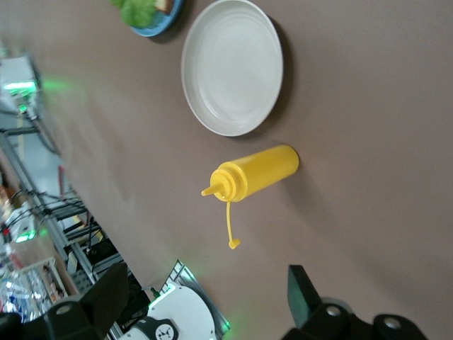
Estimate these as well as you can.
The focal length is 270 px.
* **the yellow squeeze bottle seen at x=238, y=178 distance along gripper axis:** 5.6 in
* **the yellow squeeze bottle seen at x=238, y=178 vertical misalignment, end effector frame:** Up 1.4 in
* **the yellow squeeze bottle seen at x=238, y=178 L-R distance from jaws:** Right 0.9 in
